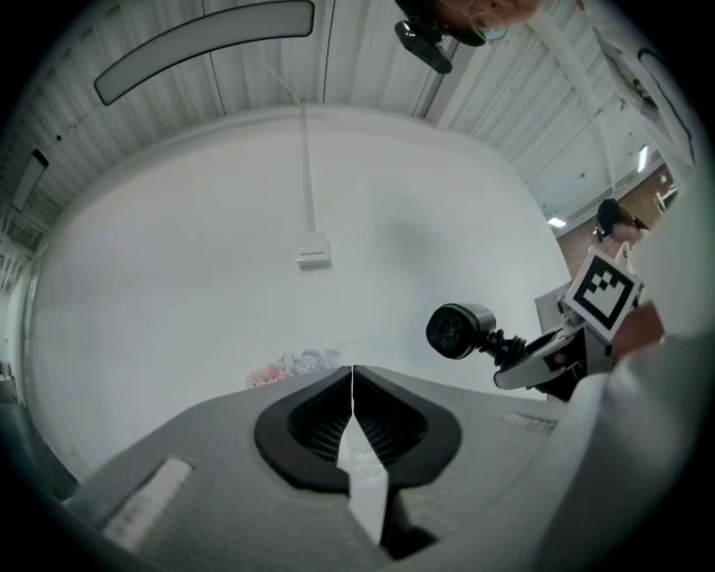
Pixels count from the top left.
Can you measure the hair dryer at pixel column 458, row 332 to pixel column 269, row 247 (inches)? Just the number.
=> 19.5
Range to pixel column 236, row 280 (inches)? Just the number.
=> 16.3
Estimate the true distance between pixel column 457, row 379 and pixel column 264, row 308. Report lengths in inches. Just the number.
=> 23.4
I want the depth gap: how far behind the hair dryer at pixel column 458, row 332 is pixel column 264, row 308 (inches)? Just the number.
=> 8.8
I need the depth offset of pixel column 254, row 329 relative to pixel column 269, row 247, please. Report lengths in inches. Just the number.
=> -2.7
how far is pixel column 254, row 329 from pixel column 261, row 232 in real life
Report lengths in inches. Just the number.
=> 11.2
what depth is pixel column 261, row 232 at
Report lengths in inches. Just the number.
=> 18.3
